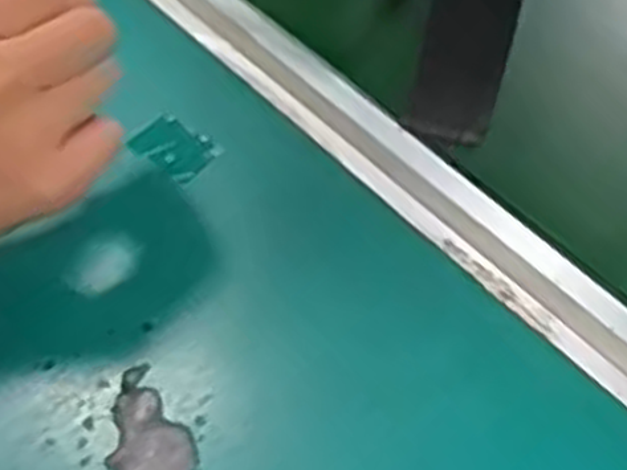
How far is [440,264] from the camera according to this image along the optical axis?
0.408m

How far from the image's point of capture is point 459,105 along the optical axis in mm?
276

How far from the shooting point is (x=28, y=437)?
38.9 centimetres

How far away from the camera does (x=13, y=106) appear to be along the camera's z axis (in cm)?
37.2

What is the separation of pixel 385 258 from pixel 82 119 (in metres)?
0.127

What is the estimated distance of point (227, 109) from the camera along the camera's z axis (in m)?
0.474

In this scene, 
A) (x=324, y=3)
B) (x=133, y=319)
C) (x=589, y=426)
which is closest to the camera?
(x=589, y=426)

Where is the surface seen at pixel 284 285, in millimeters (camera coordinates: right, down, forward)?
(-11, 21, 413)

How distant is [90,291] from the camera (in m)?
0.427

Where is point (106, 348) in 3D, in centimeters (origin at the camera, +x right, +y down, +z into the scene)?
(-7.8, 4.5, 41.0)

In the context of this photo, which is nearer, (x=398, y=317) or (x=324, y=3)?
(x=398, y=317)

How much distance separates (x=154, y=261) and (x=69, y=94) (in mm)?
79

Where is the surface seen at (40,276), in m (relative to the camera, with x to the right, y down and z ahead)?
(-0.108, 0.017, 0.433)

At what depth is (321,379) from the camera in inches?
15.16

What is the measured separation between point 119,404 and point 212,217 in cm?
9.3

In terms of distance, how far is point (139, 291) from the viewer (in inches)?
16.69

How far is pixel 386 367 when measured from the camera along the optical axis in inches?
15.13

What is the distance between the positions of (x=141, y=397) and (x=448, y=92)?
7.23 inches

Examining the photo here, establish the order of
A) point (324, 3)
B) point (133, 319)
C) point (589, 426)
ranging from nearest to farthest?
point (589, 426), point (133, 319), point (324, 3)

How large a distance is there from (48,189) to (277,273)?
0.092 metres

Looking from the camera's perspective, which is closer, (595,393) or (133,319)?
(595,393)

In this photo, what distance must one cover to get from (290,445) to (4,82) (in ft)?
0.529
